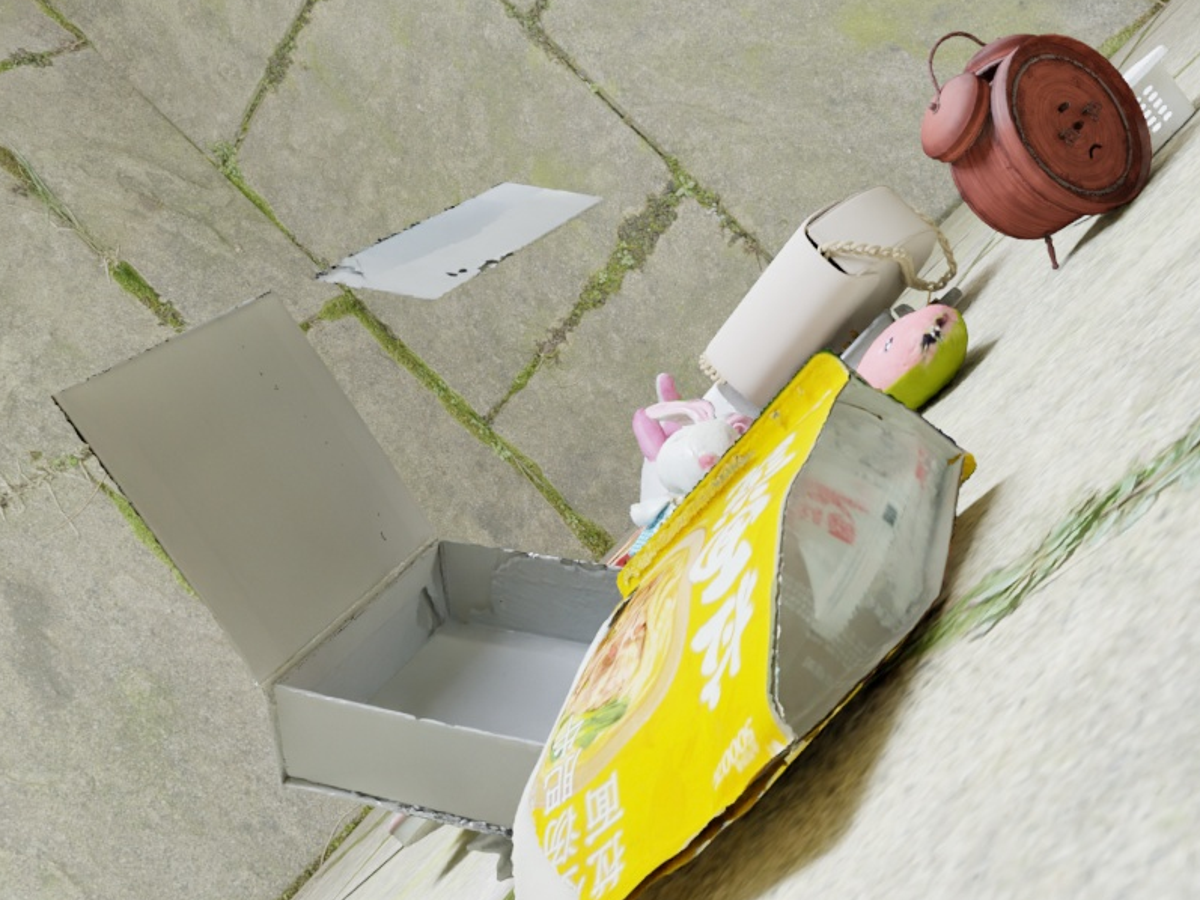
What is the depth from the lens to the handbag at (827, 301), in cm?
121.1
